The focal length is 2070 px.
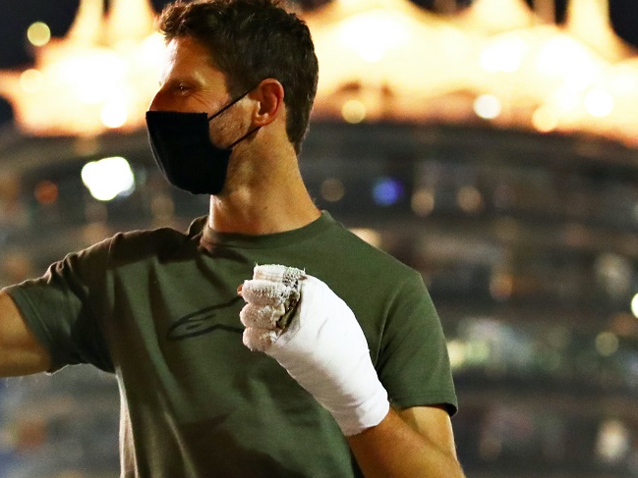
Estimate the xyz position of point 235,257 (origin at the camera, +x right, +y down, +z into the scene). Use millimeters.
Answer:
(-186, 42, 4594)

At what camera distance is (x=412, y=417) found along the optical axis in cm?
447

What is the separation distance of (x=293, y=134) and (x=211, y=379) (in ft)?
2.12

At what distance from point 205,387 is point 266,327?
1.22 ft

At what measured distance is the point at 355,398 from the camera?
4.22 meters

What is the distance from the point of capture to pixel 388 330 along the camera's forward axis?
179 inches

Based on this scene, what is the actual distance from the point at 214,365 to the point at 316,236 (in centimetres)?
39

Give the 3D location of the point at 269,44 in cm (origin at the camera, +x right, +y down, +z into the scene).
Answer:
(-11, -44, 467)

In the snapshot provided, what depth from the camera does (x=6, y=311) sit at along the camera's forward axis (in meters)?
4.69

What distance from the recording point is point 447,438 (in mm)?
4489

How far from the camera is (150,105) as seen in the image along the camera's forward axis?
4.65 m

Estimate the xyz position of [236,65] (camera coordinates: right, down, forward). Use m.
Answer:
(-0.19, -0.39, 4.67)

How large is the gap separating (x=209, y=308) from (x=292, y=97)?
538mm

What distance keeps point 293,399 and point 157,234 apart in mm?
561

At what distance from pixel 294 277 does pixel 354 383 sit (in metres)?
0.25

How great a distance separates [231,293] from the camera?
4534 millimetres

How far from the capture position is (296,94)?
472cm

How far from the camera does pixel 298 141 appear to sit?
480cm
